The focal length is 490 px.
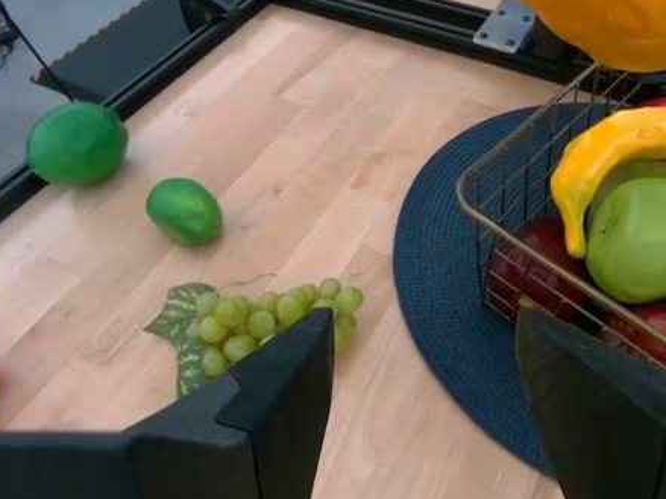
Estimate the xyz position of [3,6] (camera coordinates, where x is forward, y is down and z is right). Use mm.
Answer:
(2257, -1055, -1422)

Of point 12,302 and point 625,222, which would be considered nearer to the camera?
point 625,222

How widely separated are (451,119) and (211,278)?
0.917ft

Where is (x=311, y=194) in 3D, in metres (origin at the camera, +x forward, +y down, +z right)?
(0.449, -0.049, -0.018)

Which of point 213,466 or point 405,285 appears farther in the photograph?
point 405,285

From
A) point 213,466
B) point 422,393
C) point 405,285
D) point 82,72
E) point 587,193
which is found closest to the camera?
point 213,466

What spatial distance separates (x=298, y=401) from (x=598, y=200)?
0.971ft

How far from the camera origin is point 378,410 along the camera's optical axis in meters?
0.331

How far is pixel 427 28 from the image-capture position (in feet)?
1.821

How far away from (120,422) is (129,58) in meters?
1.891

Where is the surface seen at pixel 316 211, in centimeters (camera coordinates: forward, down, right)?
(43.6, -3.3, -1.3)

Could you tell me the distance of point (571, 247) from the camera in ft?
0.984

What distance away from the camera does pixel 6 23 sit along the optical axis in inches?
91.66

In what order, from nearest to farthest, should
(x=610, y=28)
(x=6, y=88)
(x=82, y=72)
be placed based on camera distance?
1. (x=610, y=28)
2. (x=82, y=72)
3. (x=6, y=88)

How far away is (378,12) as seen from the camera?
1.921 ft

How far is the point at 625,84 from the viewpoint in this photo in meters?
0.470

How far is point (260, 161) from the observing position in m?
0.480

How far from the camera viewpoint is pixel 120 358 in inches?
14.76

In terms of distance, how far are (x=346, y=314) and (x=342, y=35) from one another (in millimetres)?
395

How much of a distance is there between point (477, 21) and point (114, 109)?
1.348 ft

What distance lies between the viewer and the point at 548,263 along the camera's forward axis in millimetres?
237

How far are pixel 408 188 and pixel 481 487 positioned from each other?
250 millimetres

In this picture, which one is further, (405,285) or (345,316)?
(405,285)
